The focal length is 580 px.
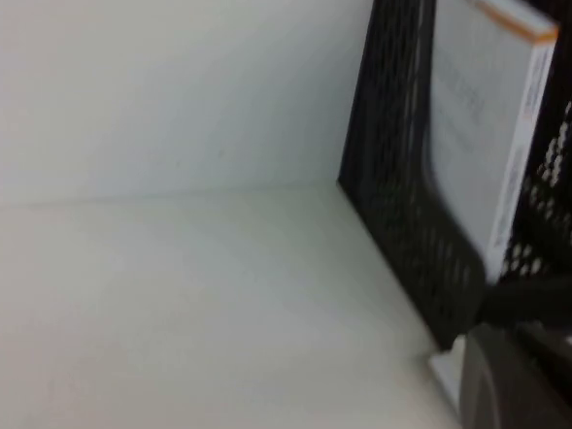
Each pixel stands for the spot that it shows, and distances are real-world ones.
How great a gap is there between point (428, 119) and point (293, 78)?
0.14 metres

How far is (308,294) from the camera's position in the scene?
0.52 metres

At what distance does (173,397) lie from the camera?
16.39 inches

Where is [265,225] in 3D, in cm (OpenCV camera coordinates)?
(-2.0, 1.1, 58.5)

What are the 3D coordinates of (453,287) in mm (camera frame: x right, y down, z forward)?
(128, 56, 453)

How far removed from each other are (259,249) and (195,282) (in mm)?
75

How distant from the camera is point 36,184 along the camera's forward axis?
530 mm

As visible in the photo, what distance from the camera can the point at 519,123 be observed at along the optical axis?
0.36m

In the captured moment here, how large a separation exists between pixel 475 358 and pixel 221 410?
0.34m

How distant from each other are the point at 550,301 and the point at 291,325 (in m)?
0.20

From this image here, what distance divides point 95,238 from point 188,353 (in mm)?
159

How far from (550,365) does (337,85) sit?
51.1 centimetres

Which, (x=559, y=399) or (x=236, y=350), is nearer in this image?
(x=559, y=399)

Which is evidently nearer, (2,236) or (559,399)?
(559,399)

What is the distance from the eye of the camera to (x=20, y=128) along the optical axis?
0.49 meters

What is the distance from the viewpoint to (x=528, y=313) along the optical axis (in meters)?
0.44

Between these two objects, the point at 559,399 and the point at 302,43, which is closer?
the point at 559,399

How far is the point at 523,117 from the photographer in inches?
14.01

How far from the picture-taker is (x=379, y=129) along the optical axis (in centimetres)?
55.1

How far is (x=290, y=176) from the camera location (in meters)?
0.63

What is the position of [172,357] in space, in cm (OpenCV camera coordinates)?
(-8.6, 10.8, 44.3)

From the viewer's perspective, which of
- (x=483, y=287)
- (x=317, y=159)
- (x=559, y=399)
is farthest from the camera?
(x=317, y=159)

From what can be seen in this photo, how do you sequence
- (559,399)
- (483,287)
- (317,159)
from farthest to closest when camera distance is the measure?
1. (317,159)
2. (483,287)
3. (559,399)
